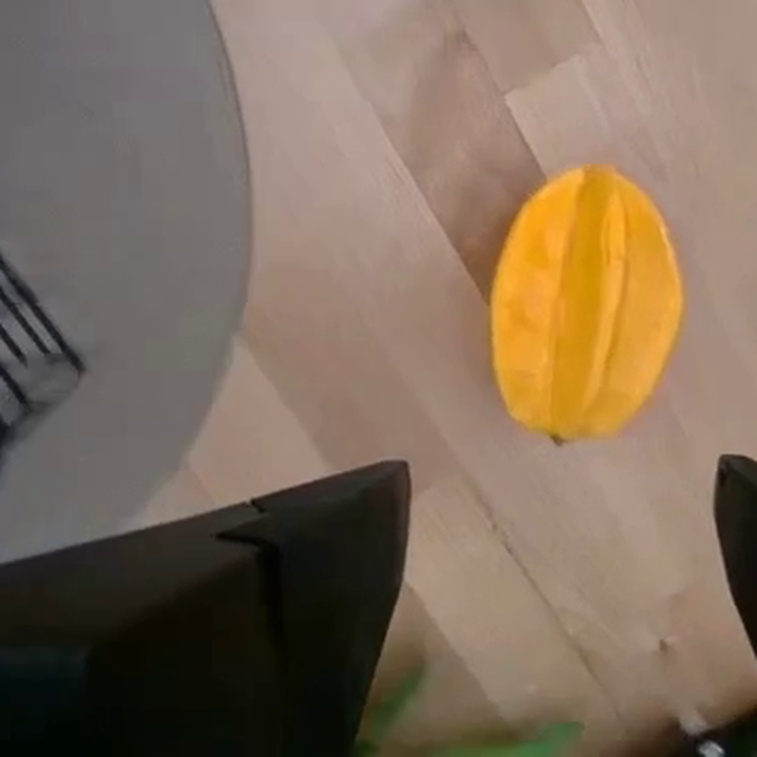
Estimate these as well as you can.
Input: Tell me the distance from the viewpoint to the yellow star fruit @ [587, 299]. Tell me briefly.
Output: In this image, the depth of the yellow star fruit @ [587, 299] is roughly 0.235 metres.
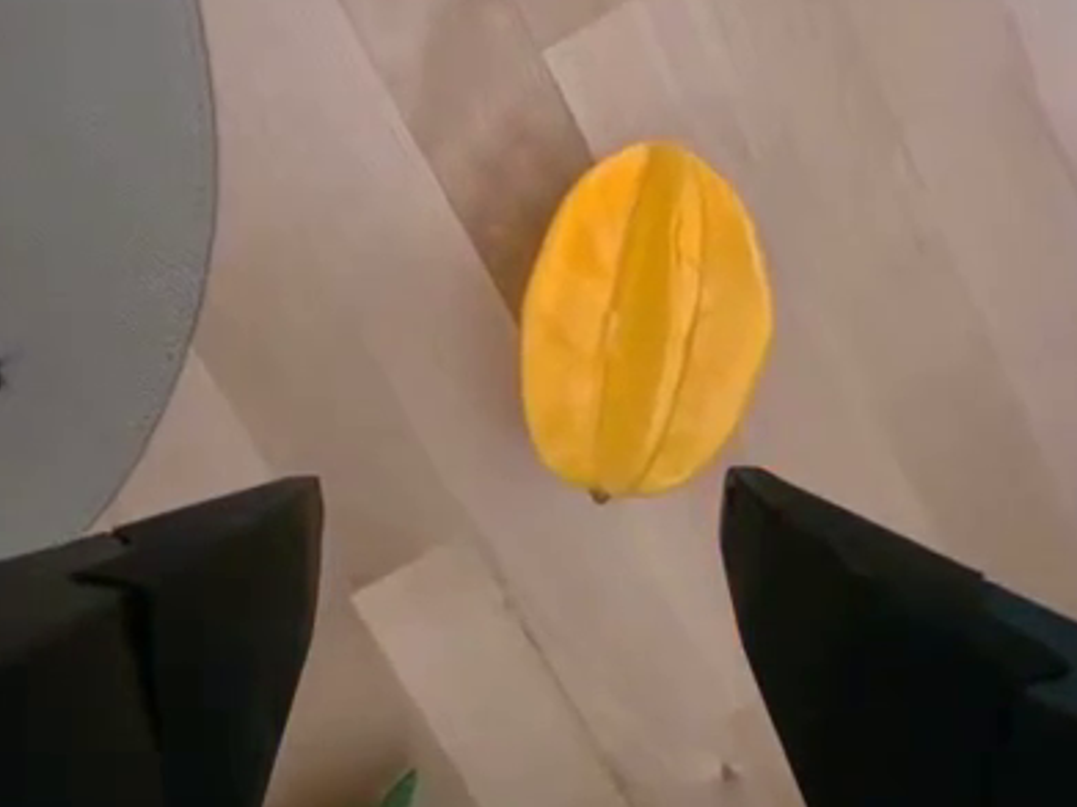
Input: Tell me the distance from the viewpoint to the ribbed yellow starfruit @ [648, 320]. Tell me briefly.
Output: In this image, the depth of the ribbed yellow starfruit @ [648, 320] is roughly 0.236 metres.
